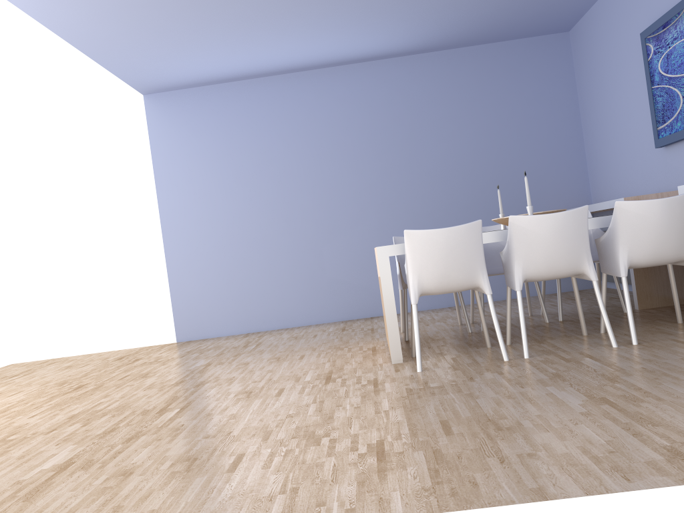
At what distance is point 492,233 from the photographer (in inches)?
140

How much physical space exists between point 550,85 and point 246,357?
4203 mm

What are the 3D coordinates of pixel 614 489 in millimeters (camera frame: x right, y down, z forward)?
(707, 604, 1538)

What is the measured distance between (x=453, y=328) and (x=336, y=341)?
3.12 feet

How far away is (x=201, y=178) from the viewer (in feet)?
20.9

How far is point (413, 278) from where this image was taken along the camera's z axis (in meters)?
3.38

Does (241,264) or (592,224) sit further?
(241,264)

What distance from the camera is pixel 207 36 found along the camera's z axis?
504 centimetres

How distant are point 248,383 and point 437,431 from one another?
167cm

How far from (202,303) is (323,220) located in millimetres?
1580

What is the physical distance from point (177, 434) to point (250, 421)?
12.8 inches

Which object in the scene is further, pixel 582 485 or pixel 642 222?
pixel 642 222

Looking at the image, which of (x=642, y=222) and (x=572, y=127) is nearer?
(x=642, y=222)

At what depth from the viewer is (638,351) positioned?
3.07 metres

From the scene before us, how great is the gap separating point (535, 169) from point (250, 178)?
3.01 m

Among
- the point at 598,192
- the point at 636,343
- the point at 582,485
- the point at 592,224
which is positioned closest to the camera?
the point at 582,485

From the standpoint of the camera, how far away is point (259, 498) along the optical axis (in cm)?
179

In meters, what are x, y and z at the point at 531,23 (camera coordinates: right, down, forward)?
(1.85, -2.28, 5.80)

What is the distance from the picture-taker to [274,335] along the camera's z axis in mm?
5837

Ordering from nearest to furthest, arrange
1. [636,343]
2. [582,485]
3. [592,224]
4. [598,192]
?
[582,485] → [636,343] → [592,224] → [598,192]

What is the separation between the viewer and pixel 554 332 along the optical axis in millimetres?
3940

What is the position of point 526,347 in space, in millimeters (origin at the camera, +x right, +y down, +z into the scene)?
(1019, 503, 3269)

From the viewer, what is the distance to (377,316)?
6305mm
